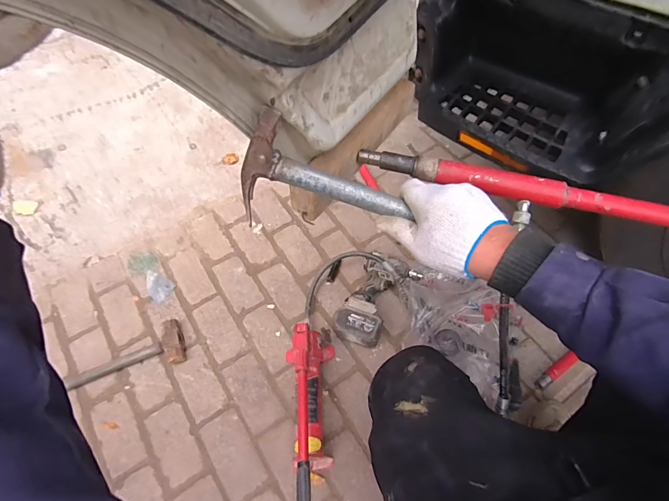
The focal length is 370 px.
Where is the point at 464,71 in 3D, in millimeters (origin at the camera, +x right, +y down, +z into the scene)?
(279, -375, 776)

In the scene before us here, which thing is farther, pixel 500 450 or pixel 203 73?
pixel 500 450

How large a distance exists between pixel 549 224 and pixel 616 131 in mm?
610

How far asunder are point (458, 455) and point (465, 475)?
2.6cm

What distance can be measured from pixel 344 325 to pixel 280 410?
25.2cm

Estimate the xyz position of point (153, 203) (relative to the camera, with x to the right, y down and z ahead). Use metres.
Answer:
(-0.568, -0.146, 1.253)

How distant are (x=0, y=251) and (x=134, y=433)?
833mm

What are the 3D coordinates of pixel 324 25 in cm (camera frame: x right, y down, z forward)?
(-0.7, -21.6, 37.1)

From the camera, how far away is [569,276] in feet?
1.076

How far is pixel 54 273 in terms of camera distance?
3.841 ft

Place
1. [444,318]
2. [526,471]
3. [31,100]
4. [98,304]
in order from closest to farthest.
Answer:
[526,471], [444,318], [98,304], [31,100]

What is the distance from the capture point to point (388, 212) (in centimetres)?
42.3

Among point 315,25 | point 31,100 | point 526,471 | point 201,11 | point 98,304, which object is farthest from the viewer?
point 31,100

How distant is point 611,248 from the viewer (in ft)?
2.727

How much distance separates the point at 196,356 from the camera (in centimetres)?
97.8

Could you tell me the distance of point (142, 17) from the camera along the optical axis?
0.305 m

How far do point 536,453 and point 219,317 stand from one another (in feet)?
2.712

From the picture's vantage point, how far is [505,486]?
1.446 ft

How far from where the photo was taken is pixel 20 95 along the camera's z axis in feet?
4.616

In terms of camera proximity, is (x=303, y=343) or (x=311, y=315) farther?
(x=311, y=315)

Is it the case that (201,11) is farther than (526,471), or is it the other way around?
(526,471)

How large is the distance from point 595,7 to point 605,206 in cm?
28.8

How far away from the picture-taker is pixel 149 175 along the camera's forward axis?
1291mm
